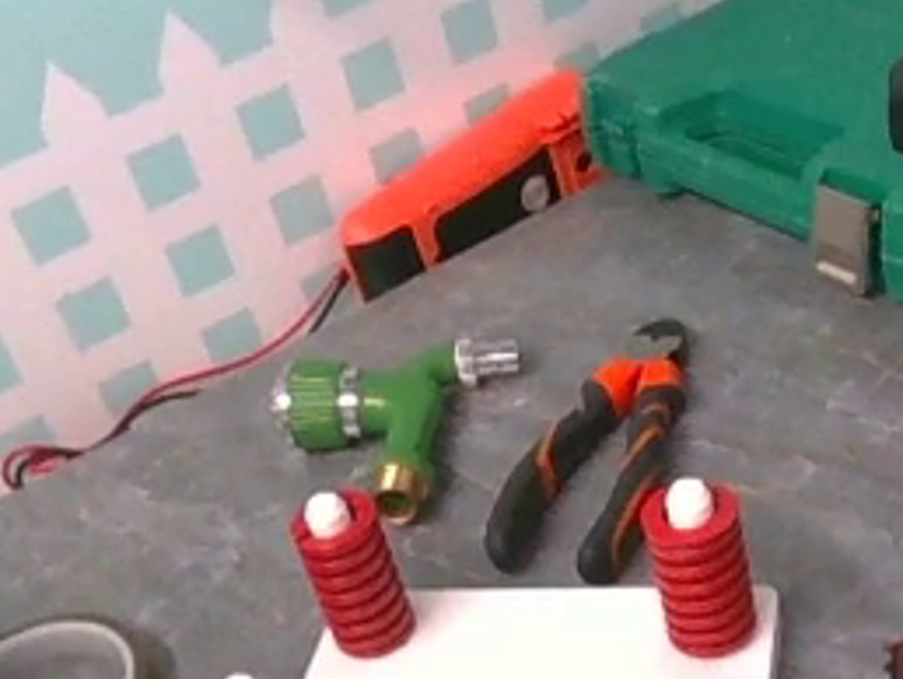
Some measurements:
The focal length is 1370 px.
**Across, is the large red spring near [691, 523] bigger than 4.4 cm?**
No.

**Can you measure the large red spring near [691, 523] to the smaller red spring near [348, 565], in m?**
About 0.115 m.

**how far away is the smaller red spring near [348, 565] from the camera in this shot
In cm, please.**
About 44.4 cm.

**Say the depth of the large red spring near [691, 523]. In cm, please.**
About 40.1 cm.

